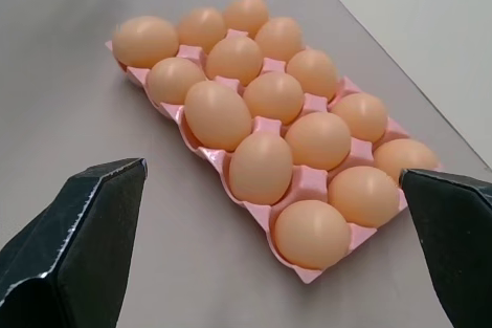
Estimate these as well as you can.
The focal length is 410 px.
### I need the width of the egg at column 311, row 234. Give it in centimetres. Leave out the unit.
4.3

